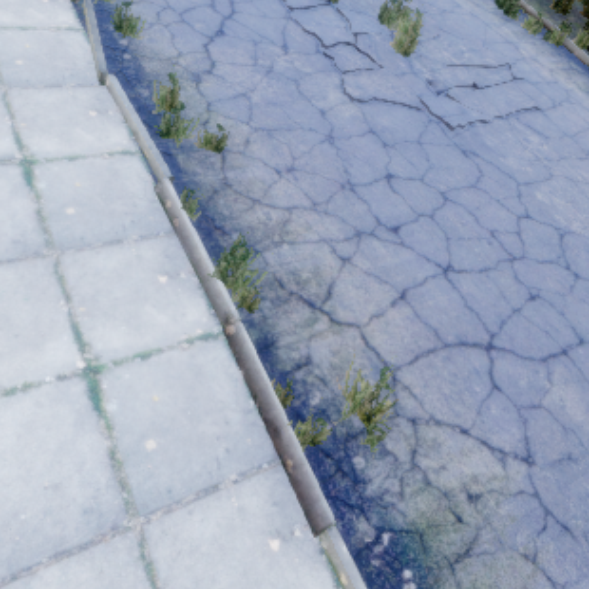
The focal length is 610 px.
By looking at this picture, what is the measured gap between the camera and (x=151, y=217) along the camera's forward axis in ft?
16.8

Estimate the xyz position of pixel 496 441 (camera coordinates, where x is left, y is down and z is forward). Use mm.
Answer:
(-1564, 1076, 5002)

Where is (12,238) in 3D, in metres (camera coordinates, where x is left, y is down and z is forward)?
(2.11, -0.45, 4.58)

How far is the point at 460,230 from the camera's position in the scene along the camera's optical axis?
6417 millimetres

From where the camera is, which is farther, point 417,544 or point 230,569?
point 417,544

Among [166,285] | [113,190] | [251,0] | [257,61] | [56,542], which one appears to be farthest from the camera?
[251,0]

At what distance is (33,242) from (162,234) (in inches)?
38.7

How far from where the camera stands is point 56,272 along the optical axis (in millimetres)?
4543

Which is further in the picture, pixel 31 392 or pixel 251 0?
pixel 251 0

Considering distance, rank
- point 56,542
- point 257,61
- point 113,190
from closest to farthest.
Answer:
1. point 56,542
2. point 113,190
3. point 257,61

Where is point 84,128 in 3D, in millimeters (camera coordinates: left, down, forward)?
(1953, -1562, 5471)

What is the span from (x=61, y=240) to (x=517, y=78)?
7.61 m

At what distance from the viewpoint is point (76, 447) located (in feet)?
12.9

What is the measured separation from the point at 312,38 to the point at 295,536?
6.25m

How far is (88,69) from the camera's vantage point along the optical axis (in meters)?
5.97

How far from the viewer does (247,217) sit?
550 cm

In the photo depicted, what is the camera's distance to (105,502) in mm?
3829

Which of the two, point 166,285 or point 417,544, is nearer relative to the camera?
point 417,544

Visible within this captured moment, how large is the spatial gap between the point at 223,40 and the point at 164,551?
564cm

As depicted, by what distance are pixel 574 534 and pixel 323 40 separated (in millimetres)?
6141

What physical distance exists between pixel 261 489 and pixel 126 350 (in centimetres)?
128

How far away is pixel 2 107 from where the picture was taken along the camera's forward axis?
5.28 metres

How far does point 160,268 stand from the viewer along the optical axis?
4867 millimetres
